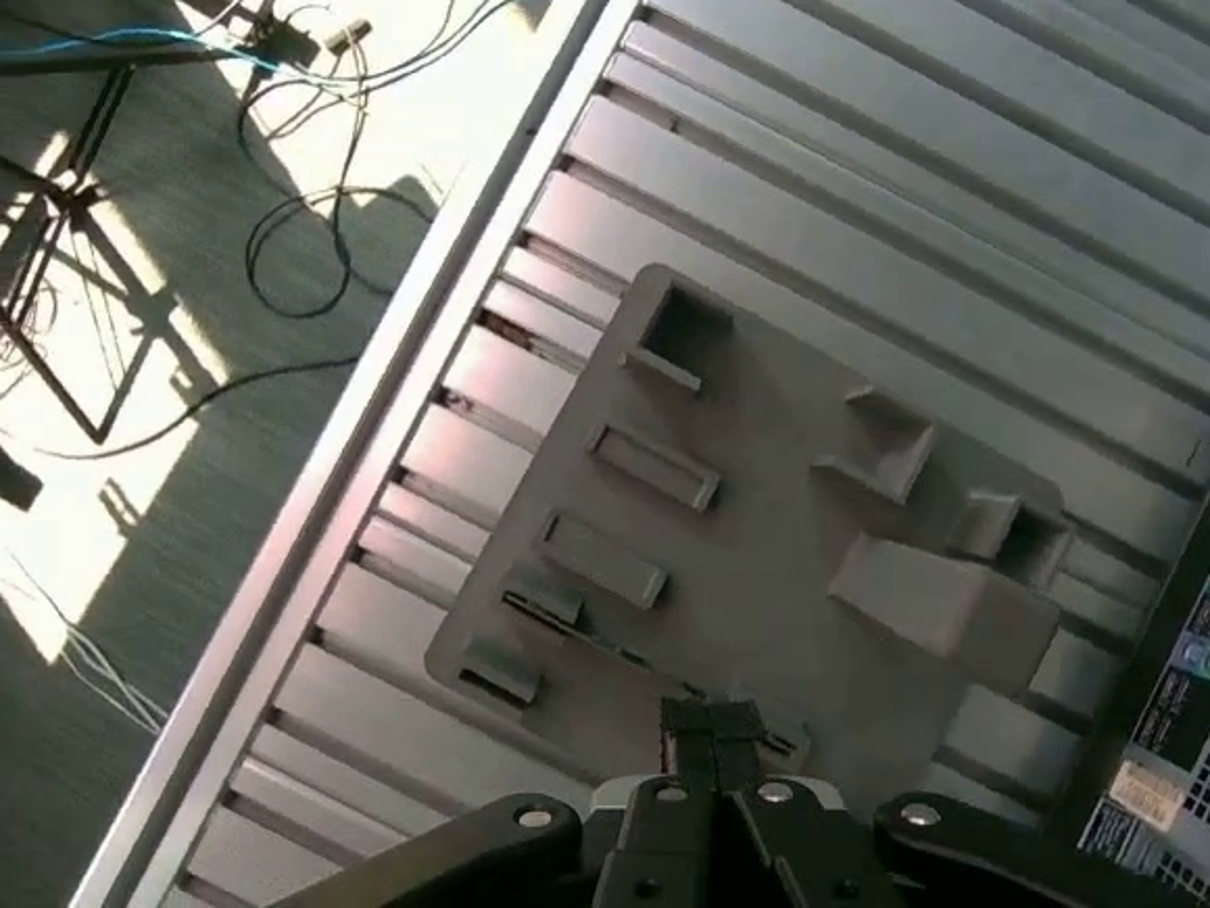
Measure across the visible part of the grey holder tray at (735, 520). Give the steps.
Actual size ≈ 21.6 cm
Opposite edges: (532, 462), (959, 699)
Size in pixels = √((959 - 532)² + (699 - 462)²) = 488 px
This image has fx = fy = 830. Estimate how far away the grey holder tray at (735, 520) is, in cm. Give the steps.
Depth = focal length × actual size / size in pixels = 830 × 21.6 / 488 = 36.7 cm
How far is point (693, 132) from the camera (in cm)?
38.2
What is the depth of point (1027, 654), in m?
0.226
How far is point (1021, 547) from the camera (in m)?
0.346
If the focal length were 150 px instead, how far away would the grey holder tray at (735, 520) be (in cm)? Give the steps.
Depth = focal length × actual size / size in pixels = 150 × 21.6 / 488 = 6.6 cm
